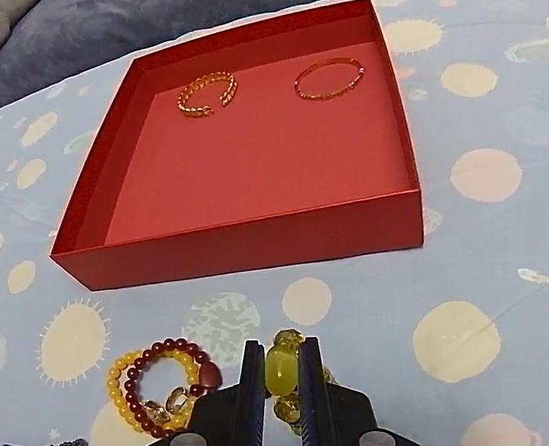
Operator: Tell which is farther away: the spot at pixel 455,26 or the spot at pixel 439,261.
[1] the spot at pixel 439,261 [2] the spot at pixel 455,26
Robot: [2]
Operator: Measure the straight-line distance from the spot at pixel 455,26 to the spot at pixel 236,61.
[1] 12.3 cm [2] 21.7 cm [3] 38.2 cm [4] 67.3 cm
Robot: [2]
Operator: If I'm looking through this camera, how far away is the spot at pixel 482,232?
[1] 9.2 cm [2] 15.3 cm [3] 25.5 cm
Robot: [3]
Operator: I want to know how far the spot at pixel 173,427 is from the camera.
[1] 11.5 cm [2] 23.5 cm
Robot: [2]
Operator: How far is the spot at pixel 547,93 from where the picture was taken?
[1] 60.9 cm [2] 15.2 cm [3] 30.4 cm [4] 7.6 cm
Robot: [3]
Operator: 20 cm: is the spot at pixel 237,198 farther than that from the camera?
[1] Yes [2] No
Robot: [1]
